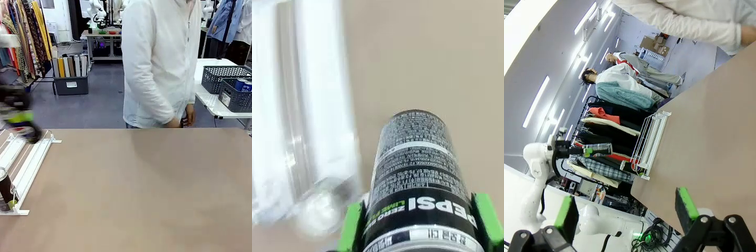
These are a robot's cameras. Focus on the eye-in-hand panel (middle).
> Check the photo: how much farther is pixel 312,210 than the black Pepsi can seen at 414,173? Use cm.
32.5cm
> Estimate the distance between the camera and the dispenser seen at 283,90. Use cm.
47.8cm
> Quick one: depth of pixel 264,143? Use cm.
47.4cm
